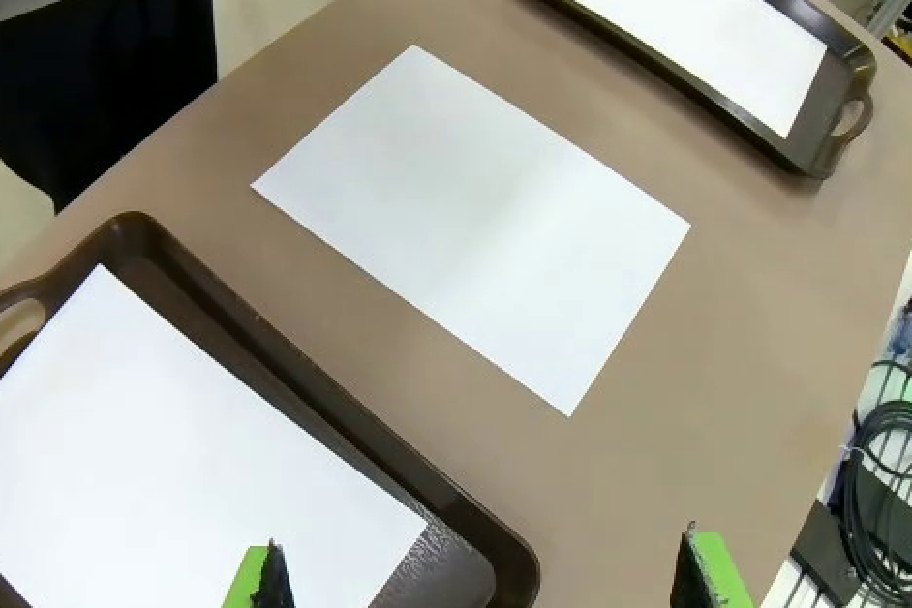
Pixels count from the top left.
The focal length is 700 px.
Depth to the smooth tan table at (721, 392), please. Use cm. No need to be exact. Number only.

52

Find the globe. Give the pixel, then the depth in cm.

can't see any globe

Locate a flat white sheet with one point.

(157, 485)

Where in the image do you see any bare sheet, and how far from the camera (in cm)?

(479, 223), 54 centimeters

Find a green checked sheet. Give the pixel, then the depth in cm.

no green checked sheet in view

